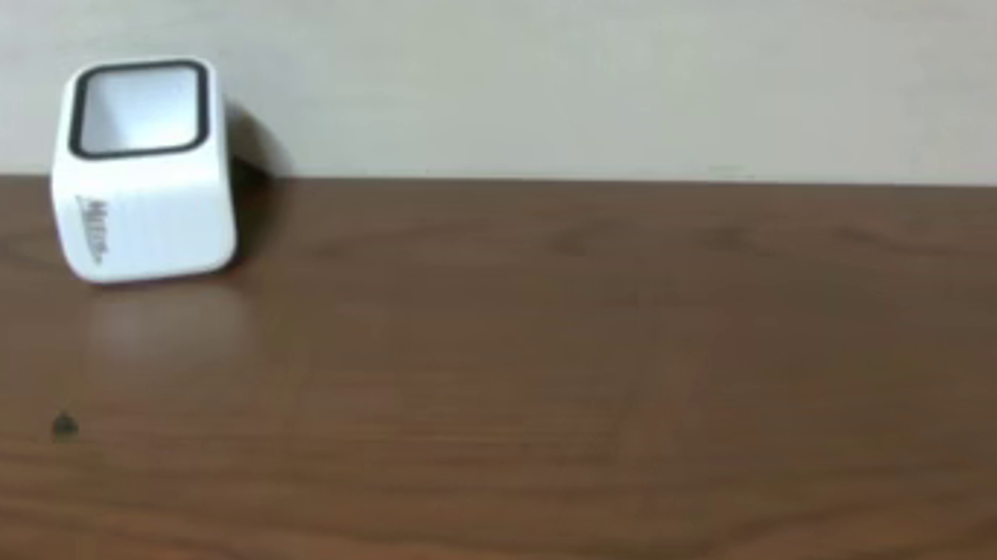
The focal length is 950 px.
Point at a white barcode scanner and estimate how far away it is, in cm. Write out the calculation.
Pixel: (144, 164)
Edge pixels: (49, 180), (226, 161)
Size in pixels = √((226 - 49)² + (180 - 161)²) = 178 px
True size ≈ 8.6 cm
Distance = focal length · true size / size in pixels = 950 · 8.6 / 178 = 45.9 cm
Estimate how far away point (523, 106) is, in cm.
57.4
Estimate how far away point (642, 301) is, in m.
0.473
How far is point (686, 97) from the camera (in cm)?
56.3
